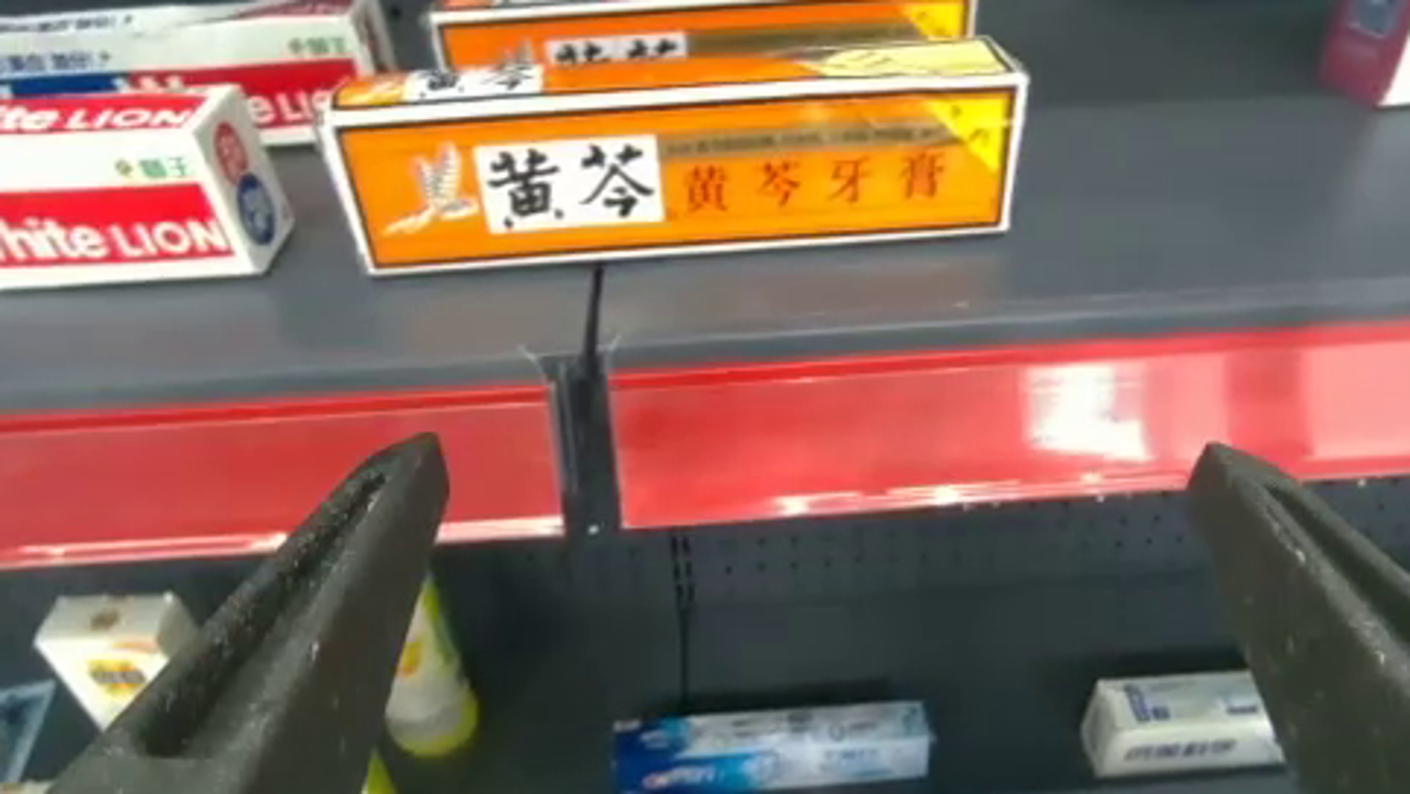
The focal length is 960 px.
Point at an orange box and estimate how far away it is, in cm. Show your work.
Pixel: (518, 164)
Endpoints: (333, 177), (1020, 132)
Apparent size = sqrt((1020 - 333)**2 + (177 - 132)**2) = 688 px
Physical size ~ 18.8 cm
Depth = focal length * physical size / apparent size = 960 * 18.8 / 688 = 26.2 cm
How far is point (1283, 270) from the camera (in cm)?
26.7
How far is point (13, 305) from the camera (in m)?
0.273
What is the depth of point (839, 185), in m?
0.267
